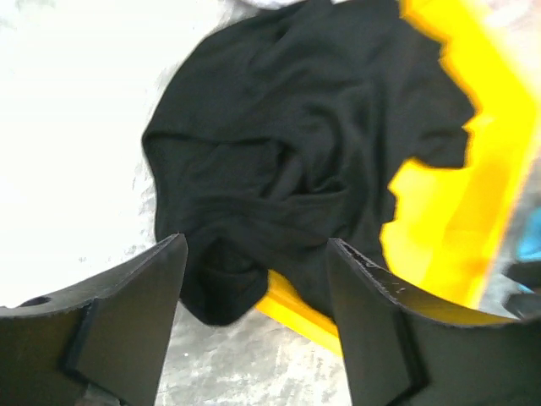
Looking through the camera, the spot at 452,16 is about 0.35 metres away.
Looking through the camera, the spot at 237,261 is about 0.22 metres away.
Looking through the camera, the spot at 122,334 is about 0.09 metres away.
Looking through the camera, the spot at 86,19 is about 0.25 metres away.
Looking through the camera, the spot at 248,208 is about 0.23 metres away.
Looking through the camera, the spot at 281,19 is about 0.27 metres away.
